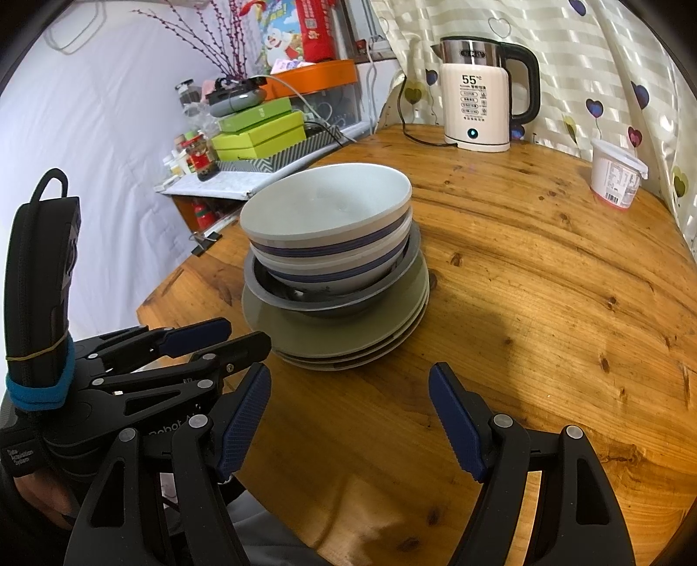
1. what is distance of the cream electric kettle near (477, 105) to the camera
~353 millimetres
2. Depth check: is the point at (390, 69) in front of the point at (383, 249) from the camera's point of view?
nope
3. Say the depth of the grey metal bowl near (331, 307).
~148 millimetres
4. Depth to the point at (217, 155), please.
~648 millimetres
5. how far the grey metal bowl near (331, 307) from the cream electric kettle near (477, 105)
~475 millimetres
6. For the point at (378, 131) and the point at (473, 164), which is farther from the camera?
the point at (378, 131)
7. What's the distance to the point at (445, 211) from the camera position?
~296 millimetres
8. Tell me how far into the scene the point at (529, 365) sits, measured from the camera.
~157 millimetres
